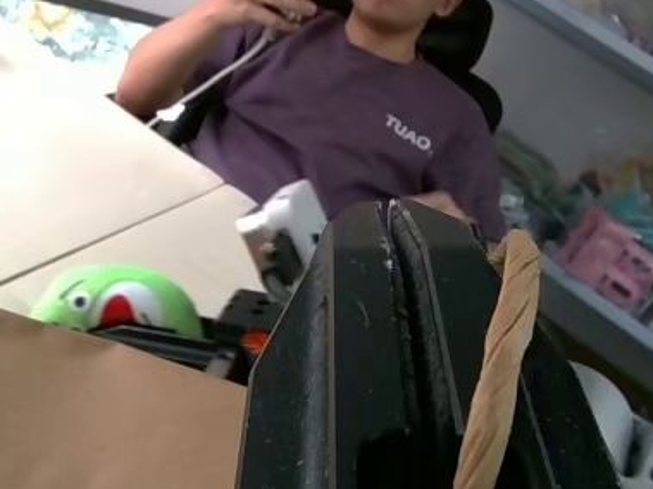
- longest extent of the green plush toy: 71 millimetres
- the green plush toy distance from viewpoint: 321 millimetres
